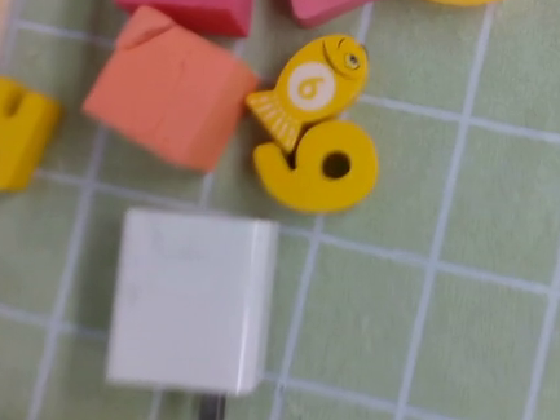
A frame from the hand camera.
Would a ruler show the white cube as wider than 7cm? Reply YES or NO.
NO.
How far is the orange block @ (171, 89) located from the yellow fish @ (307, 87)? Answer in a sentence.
The distance is about 4.5cm.
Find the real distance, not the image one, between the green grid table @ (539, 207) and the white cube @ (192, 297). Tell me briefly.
Around 11.6cm.
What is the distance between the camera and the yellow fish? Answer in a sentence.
It's roughly 25.4cm from the lens.
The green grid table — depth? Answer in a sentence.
The green grid table sits about 26.0cm away.
